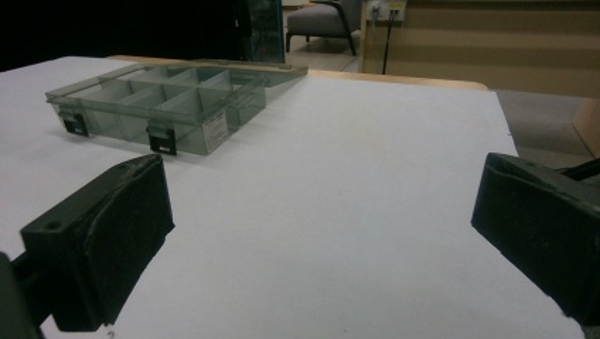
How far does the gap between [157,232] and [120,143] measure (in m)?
0.271

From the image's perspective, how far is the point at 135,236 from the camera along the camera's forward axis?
2.86 inches

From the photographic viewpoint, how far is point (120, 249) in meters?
0.068

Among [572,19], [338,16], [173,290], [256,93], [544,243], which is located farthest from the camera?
[338,16]

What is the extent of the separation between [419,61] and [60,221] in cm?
158.9

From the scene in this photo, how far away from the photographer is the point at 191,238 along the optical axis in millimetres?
196

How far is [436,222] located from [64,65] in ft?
2.517

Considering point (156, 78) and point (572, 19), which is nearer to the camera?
point (156, 78)

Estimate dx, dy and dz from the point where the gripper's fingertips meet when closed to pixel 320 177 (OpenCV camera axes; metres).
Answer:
(0.008, -0.003, 0.132)

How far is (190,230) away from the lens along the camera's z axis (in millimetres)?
201

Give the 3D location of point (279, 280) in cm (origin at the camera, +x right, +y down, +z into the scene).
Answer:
(-1.0, 5.9, 16.5)

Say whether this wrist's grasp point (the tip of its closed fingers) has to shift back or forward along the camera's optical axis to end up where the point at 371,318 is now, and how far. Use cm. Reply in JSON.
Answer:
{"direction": "forward", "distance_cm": 3.2}

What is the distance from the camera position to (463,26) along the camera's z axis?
1.293 metres

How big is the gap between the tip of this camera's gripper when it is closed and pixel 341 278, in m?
0.073

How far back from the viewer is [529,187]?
0.229 feet

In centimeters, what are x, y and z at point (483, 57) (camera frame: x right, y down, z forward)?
(79.9, -49.2, 132.0)

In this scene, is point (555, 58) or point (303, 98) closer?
point (303, 98)

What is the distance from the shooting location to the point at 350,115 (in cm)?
34.3

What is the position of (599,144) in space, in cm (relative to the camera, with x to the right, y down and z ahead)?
(140.3, -12.0, 142.6)

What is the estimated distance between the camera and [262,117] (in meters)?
0.349

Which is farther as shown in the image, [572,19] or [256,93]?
[572,19]

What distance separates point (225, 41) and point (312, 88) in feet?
3.658

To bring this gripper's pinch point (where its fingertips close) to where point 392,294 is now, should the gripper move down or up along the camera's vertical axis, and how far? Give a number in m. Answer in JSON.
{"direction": "down", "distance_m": 0.054}

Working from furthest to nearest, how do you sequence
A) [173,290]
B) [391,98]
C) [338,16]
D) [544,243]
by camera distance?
1. [338,16]
2. [391,98]
3. [173,290]
4. [544,243]

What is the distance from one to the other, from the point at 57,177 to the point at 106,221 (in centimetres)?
26.2

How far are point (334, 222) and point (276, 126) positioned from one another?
0.158 metres

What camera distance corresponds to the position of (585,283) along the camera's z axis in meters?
0.061
